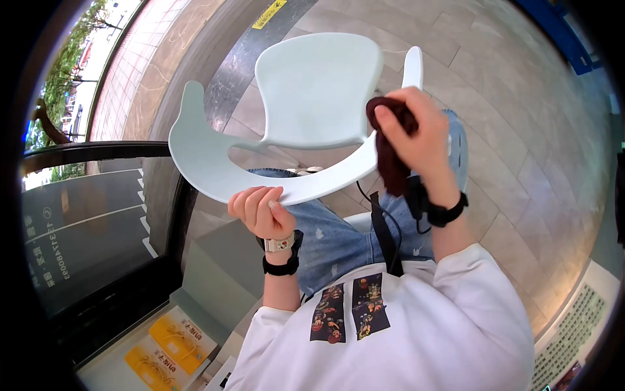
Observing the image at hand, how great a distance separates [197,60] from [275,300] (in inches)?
86.73

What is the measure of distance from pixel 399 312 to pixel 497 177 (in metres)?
1.090

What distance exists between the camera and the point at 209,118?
103.2 centimetres

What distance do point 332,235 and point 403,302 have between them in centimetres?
24.7

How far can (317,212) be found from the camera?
500 millimetres

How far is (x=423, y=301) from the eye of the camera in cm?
21.8

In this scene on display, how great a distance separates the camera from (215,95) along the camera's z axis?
1.019 metres

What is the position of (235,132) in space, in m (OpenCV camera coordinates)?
(-0.536, -0.396, 1.039)

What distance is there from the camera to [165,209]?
4.232ft

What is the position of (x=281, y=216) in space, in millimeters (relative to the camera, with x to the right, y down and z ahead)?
(-54, 20, 232)

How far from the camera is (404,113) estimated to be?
0.178 m

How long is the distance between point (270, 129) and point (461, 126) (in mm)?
536

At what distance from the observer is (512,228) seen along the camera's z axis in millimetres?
860

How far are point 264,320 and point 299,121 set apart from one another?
0.482m

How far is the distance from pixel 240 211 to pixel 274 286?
17.1cm

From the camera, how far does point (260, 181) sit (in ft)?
1.001

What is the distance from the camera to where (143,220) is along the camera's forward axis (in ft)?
5.801

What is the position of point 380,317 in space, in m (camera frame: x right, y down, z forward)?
(0.072, 0.157, 0.228)
